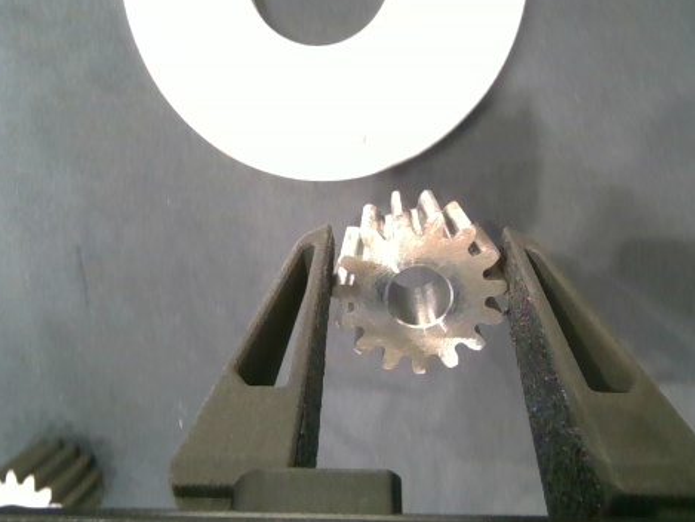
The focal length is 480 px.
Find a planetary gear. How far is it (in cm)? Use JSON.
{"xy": [418, 294], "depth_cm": 12.6}
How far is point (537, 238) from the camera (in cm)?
17.9
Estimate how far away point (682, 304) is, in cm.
18.2
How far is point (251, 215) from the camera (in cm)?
18.3
